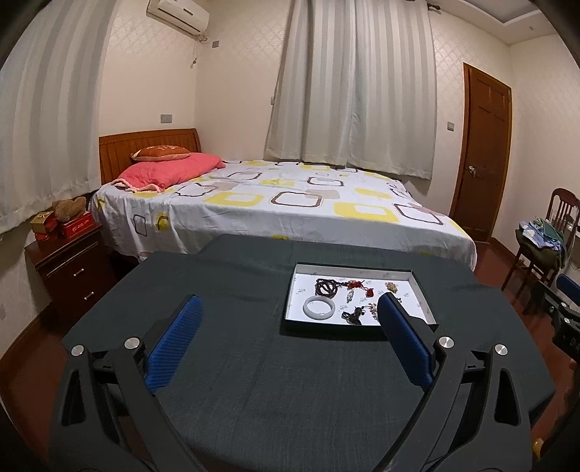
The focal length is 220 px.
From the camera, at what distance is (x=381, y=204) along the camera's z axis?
1.00 m

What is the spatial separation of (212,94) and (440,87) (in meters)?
2.44

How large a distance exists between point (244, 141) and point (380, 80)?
59.30 inches

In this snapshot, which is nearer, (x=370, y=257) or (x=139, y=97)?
(x=370, y=257)

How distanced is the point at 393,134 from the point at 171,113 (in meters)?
2.16

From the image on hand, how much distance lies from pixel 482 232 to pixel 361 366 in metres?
2.85

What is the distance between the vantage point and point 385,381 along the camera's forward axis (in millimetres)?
299

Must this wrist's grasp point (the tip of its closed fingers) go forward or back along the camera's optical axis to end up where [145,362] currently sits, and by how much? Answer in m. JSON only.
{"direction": "back", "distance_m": 0.071}

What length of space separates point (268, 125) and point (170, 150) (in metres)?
1.07

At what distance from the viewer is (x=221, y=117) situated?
2089 millimetres

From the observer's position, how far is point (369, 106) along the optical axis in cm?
174.0

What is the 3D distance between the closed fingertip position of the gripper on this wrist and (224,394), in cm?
27.7

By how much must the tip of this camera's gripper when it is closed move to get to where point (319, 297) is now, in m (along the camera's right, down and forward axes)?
(0.067, 0.111, 0.367)

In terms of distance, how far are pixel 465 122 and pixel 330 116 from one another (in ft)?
4.97

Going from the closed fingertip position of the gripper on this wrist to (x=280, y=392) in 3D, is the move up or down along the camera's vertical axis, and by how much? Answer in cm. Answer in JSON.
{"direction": "down", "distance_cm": 21.4}

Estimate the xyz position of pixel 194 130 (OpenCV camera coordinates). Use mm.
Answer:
(-1064, -1145, 2119)

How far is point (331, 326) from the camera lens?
0.39 metres

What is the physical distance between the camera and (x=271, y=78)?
6.086 feet

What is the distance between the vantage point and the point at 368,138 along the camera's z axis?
185.9cm

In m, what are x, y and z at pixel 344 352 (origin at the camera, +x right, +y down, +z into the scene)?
(0.099, 0.219, 0.365)

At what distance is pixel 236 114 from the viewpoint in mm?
2059

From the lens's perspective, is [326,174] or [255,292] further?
[326,174]

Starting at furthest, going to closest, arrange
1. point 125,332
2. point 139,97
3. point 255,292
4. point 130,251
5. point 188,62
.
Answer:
point 188,62 > point 139,97 > point 130,251 > point 255,292 > point 125,332

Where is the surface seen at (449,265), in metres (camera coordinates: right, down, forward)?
(0.581, 0.115, 0.662)

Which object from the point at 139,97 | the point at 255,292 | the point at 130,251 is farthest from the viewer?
the point at 139,97

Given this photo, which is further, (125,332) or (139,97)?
(139,97)

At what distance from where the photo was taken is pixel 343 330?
0.39 metres
